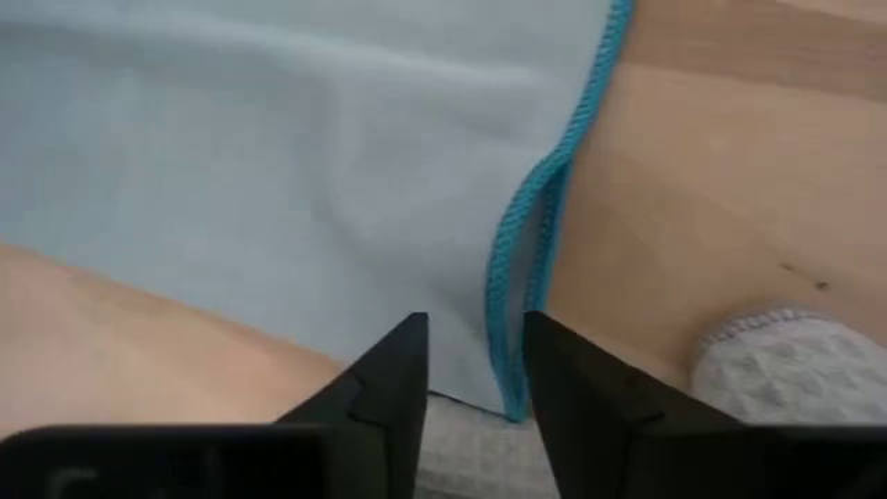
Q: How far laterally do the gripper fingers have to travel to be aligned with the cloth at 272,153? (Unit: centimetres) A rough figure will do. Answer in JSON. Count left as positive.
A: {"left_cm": 7}
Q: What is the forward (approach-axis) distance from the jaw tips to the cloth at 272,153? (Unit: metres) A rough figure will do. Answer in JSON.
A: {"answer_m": 0.07}
